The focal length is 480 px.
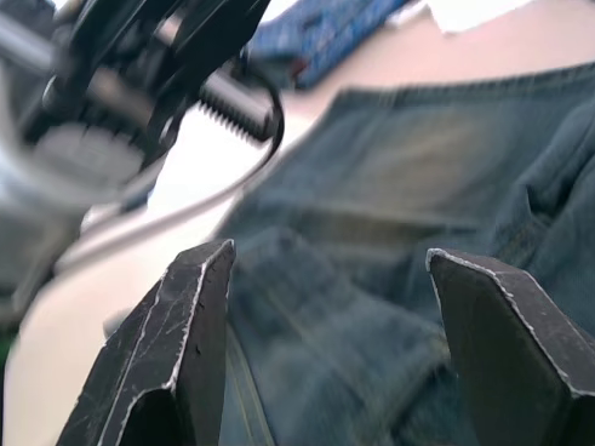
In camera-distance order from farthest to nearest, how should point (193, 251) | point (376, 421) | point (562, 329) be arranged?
point (376, 421) > point (193, 251) > point (562, 329)

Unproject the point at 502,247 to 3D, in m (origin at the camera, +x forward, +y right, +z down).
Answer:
(0.237, 0.102, 0.012)

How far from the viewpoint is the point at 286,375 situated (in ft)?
0.79

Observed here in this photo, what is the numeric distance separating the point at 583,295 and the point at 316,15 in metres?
0.54

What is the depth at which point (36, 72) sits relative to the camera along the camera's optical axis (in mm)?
118

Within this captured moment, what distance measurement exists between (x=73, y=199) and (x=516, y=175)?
0.25 meters

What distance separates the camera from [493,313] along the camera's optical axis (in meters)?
0.08

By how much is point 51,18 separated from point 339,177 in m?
0.28

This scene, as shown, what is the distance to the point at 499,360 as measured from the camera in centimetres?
7.5

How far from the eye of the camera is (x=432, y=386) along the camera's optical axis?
0.19m

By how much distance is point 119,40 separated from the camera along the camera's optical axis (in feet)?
0.37

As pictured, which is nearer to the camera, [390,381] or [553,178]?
[390,381]

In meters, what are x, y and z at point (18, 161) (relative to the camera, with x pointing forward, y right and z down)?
(0.139, -0.081, -0.018)

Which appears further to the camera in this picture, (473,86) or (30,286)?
(473,86)

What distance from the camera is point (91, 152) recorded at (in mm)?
136

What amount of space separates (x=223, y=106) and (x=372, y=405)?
0.13 m

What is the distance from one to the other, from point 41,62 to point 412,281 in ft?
0.67

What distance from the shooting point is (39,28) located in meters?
0.12

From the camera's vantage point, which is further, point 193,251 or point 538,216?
point 538,216

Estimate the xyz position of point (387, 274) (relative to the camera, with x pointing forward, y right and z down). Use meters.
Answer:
(0.277, 0.052, 0.029)

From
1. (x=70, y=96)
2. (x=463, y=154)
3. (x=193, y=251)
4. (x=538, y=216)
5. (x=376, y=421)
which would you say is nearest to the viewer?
(x=193, y=251)

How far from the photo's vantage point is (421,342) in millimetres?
211

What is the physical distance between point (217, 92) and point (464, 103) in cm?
28.3
